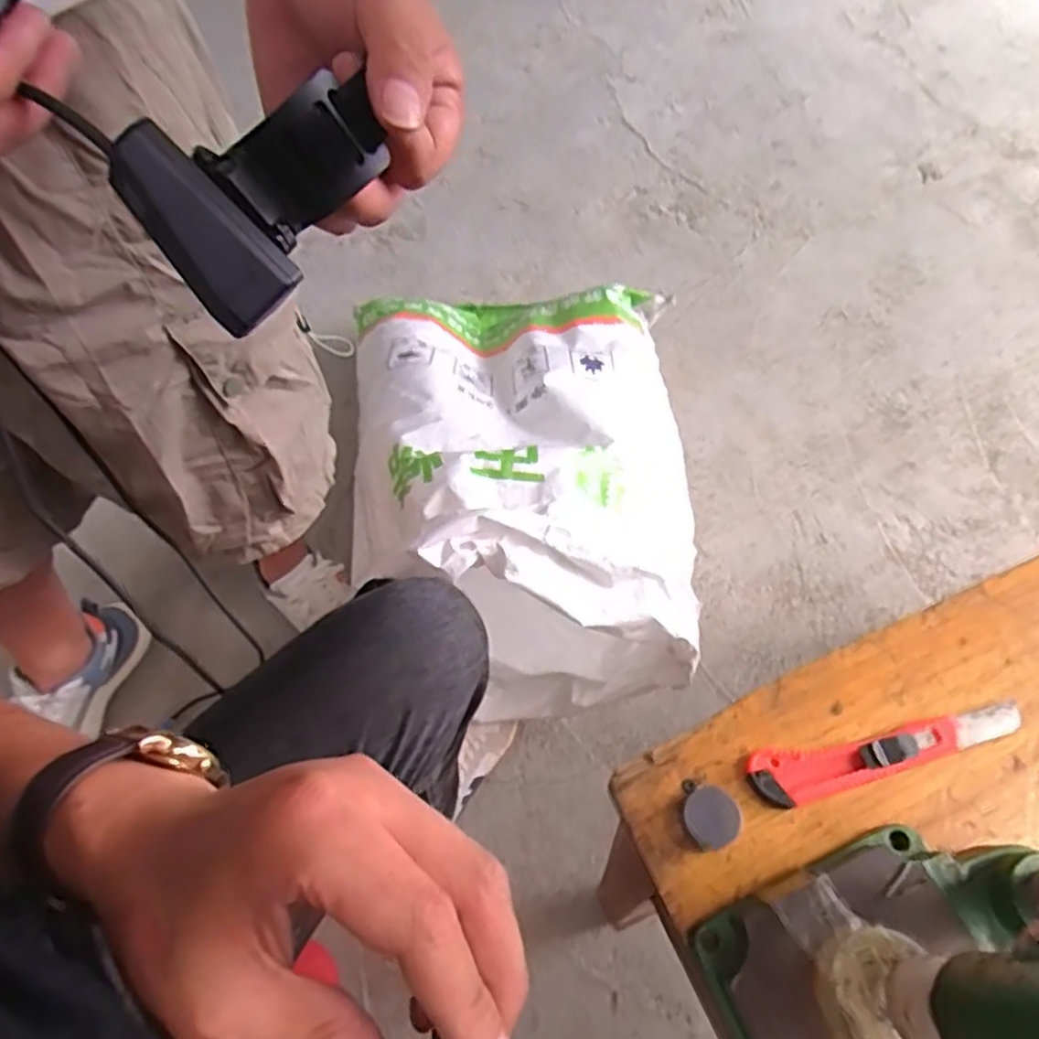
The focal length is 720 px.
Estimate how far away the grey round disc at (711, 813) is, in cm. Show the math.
Edges: (711, 784), (711, 851)
True size parallel to the image plane ≈ 3.9 cm
Size in the image = 851 − 784 = 67 px
Depth = focal length × true size ÷ size in the image = 720 × 3.9 ÷ 67 = 41.9 cm
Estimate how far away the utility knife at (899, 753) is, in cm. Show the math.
Edges: (746, 779), (1019, 727)
True size parallel to the image plane ≈ 16.9 cm
Size in the image = √((1019 − 746)² + (779 − 727)²) = 278 px
Depth = focal length × true size ÷ size in the image = 720 × 16.9 ÷ 278 = 43.8 cm
